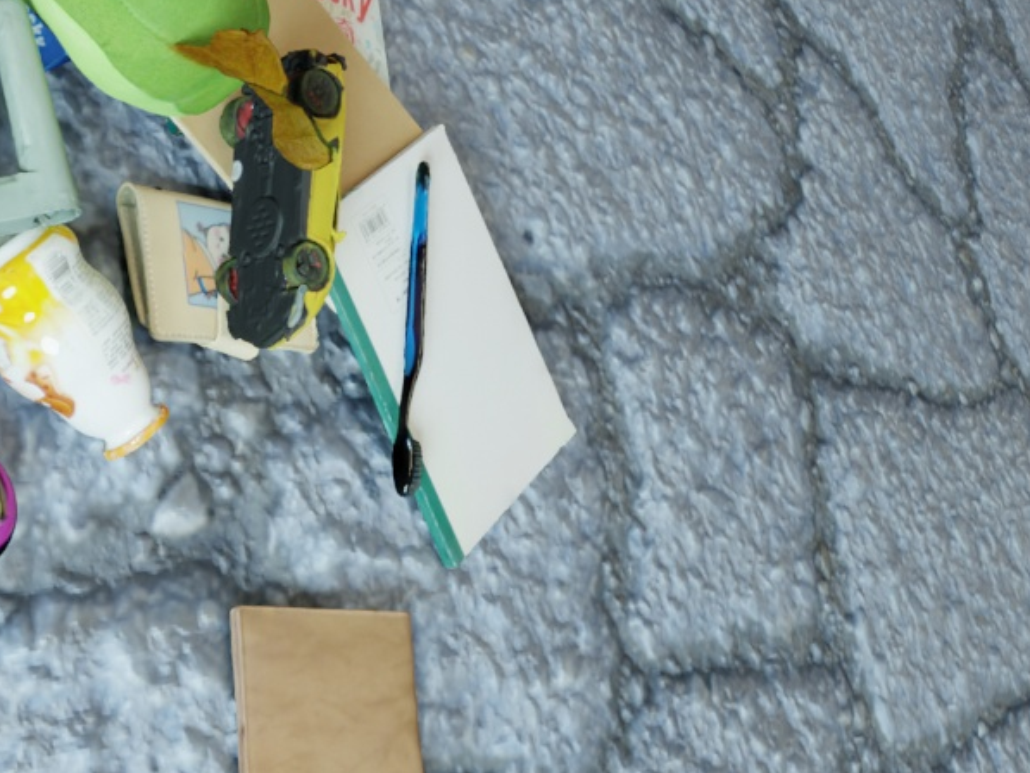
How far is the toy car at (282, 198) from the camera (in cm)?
78.2
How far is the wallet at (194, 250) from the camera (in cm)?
80.9
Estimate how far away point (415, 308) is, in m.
0.850
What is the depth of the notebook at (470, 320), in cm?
89.4
